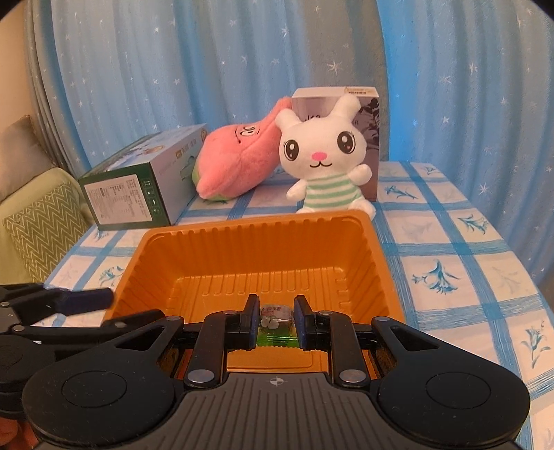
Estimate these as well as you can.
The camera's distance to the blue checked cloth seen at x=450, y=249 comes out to 301mm.
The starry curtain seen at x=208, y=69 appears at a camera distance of 587mm.
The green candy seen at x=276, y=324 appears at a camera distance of 128mm.
